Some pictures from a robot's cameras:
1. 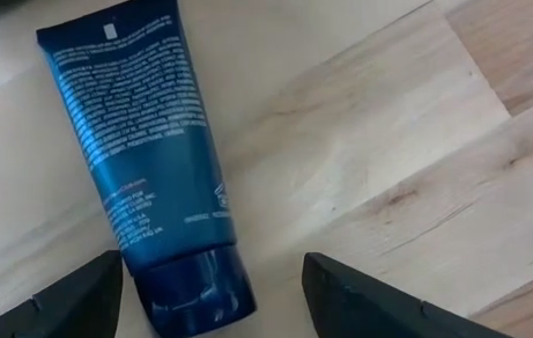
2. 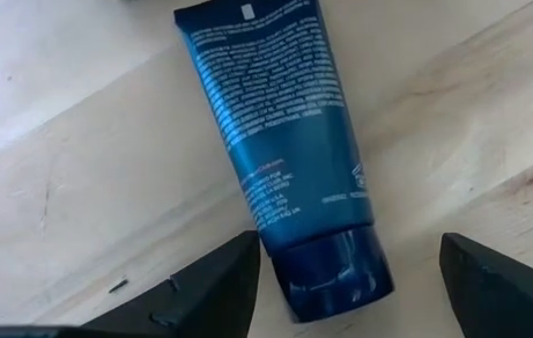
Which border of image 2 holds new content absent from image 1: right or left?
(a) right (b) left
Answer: (b)
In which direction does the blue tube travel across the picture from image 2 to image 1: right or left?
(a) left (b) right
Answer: (a)
